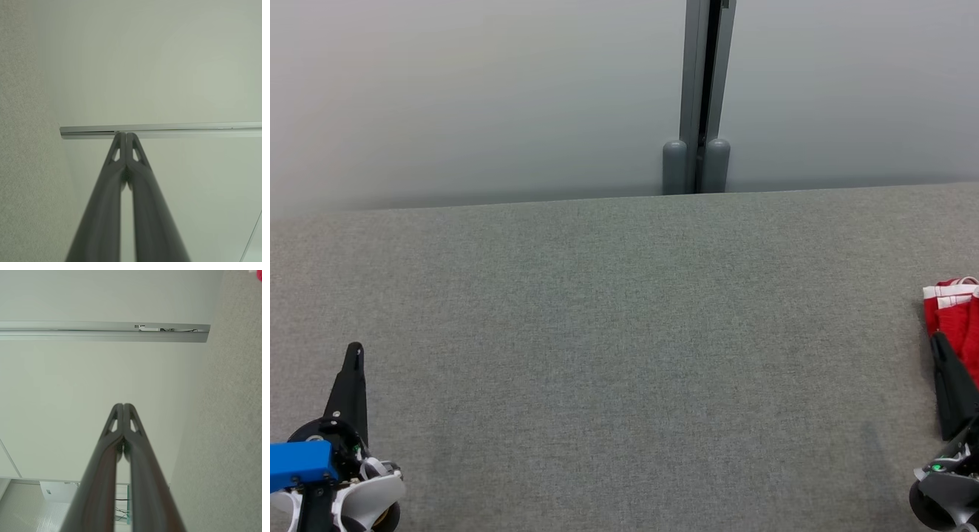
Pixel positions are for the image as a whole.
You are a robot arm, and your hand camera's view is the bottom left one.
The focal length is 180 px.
<question>Need to know how much deeper the spot at (157, 367) is than the spot at (229, 345). (Unit: mm)</question>
<answer>457</answer>
<question>Seen from the camera, which is farther off, the spot at (159, 293) or the spot at (208, 375)?</question>
<answer>spot at (159, 293)</answer>
<question>distance from camera to the spot at (76, 396) in mm?</question>
<answer>820</answer>
<question>What is the depth value of the spot at (0, 327) in mm?</question>
<answer>645</answer>
